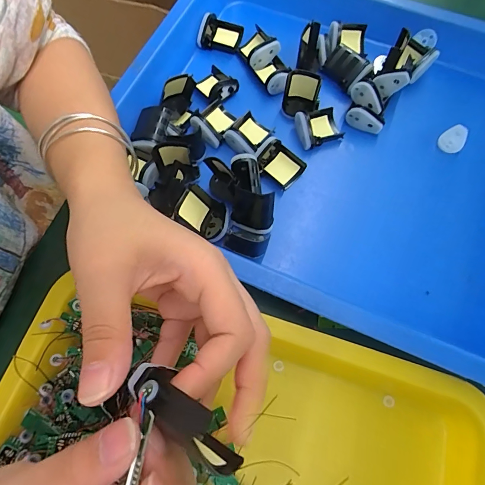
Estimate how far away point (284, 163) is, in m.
0.300
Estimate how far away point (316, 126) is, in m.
0.314
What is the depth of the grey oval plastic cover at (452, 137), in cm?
32.6
